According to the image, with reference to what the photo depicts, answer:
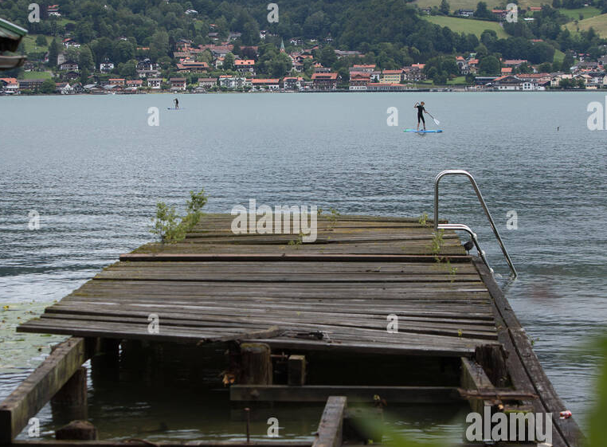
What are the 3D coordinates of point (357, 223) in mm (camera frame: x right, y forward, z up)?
(1201, 22340, -2)

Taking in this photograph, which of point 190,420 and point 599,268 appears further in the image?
point 599,268

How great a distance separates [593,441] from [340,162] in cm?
6588

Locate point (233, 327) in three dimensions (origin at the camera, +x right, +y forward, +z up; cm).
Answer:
(-88, 1238, -130)

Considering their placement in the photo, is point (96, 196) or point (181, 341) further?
point (96, 196)

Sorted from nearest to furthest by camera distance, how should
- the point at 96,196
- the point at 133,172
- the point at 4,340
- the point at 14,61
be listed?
the point at 14,61, the point at 4,340, the point at 96,196, the point at 133,172

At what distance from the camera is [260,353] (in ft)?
38.6

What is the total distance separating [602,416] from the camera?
829 millimetres

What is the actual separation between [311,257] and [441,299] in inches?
142

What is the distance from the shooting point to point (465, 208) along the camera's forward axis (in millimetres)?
41546

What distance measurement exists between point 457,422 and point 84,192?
129 feet

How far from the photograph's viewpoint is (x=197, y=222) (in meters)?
22.2

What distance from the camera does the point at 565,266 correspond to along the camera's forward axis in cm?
2783

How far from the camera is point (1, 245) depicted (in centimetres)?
3062

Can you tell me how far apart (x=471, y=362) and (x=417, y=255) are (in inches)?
240

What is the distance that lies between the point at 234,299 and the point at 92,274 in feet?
38.3

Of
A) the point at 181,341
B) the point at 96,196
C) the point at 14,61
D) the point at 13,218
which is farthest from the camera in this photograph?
the point at 96,196

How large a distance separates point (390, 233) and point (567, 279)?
7775mm

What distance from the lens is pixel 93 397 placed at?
14081 mm

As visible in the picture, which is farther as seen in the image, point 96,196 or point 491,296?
point 96,196

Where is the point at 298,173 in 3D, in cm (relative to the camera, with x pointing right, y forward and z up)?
(-32, 5925, 297)

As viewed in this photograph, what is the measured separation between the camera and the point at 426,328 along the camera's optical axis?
12.4 metres

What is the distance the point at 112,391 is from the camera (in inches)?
564
